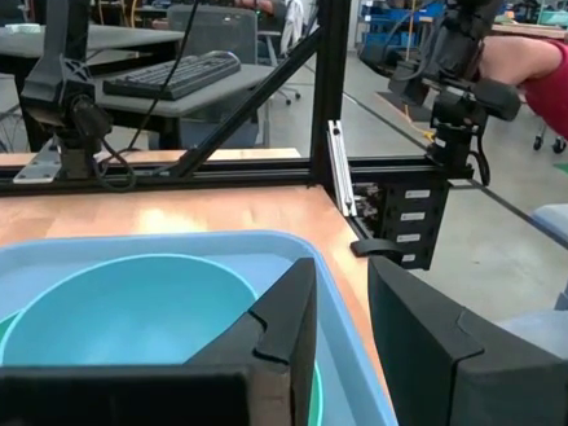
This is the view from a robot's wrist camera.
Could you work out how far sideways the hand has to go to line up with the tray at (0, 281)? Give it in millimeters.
303 millimeters to the left.

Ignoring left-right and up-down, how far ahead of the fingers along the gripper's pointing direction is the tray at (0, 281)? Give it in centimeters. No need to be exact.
26 centimeters.

